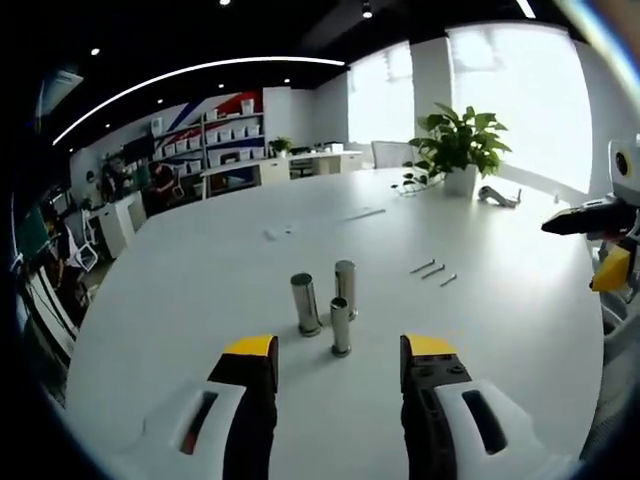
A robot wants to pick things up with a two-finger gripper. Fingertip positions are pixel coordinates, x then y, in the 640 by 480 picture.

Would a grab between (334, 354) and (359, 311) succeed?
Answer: Yes

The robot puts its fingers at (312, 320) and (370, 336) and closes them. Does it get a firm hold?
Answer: Yes

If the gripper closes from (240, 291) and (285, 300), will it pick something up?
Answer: No

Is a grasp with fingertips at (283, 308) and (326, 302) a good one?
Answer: Yes

